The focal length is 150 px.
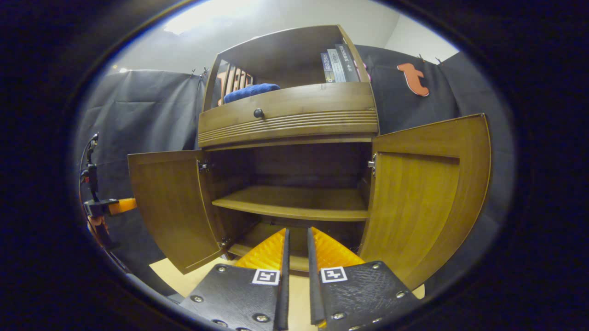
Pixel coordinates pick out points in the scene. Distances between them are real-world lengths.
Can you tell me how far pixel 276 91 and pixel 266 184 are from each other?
0.498 m

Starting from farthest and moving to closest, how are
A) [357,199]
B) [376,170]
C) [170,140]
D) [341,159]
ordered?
1. [170,140]
2. [341,159]
3. [357,199]
4. [376,170]

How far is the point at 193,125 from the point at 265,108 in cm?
77.1

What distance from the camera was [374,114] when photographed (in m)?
0.258

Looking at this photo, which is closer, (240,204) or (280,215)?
(280,215)

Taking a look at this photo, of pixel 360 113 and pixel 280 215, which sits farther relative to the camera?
pixel 280 215

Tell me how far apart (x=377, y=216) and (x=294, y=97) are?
1.133ft

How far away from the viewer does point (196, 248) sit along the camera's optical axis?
356 mm

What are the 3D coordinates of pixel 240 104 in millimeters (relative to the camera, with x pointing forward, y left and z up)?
(350, 149, 205)

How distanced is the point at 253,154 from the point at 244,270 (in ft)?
2.322

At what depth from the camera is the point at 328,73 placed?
38.4cm

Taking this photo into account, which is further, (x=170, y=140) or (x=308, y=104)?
(x=170, y=140)

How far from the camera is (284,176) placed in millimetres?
684

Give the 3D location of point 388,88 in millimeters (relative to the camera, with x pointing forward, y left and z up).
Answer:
(533, -480, 468)

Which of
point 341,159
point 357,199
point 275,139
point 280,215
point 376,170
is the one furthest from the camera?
point 341,159

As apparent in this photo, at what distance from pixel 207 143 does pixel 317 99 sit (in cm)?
34.9

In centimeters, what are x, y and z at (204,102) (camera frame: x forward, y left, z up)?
(42.0, 33.4, 28.1)

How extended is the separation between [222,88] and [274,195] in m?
0.826

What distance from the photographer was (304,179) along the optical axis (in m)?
0.653

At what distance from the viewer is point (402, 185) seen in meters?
0.155

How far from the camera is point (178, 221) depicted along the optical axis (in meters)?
0.316

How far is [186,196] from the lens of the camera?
0.361 m

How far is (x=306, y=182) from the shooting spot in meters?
0.651
